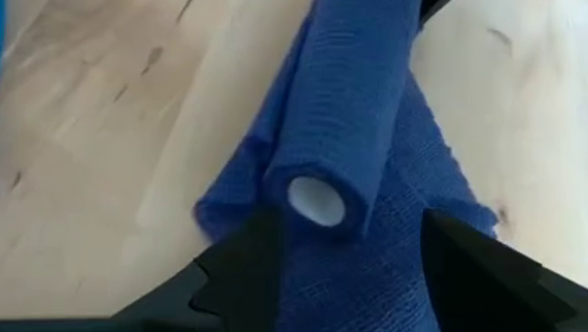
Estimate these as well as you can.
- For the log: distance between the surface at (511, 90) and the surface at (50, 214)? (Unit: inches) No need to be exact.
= 7
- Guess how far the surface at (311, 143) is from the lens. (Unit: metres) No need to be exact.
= 0.10
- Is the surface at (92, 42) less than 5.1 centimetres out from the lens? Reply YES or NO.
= NO
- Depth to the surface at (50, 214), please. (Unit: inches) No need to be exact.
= 4
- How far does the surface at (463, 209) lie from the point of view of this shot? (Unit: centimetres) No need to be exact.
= 15
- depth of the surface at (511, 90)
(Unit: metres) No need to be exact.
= 0.20
